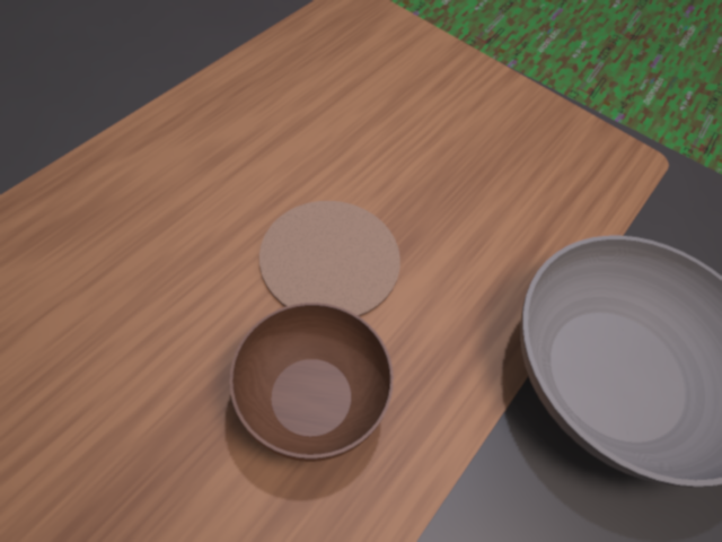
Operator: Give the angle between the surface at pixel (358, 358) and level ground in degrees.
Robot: 49
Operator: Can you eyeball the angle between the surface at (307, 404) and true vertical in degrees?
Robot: 90
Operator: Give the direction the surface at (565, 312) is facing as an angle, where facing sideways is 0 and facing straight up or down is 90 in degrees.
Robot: 51
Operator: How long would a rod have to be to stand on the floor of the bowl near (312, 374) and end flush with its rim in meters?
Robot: 0.037
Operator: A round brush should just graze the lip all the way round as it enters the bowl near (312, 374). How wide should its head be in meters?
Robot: 0.087
